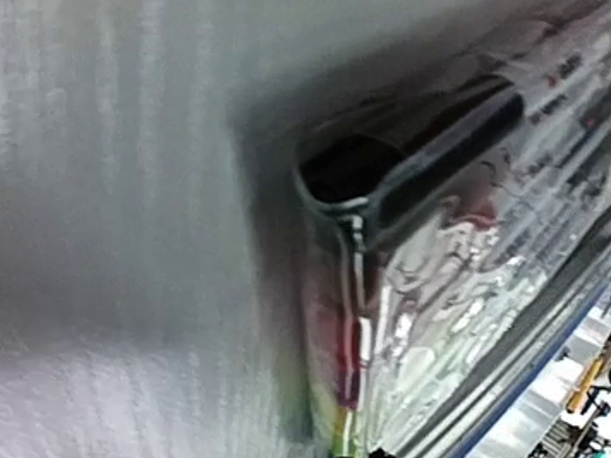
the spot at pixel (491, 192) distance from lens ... 3.8 in
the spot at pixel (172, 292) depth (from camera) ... 3.0 in
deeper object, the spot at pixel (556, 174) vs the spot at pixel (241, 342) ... The spot at pixel (556, 174)
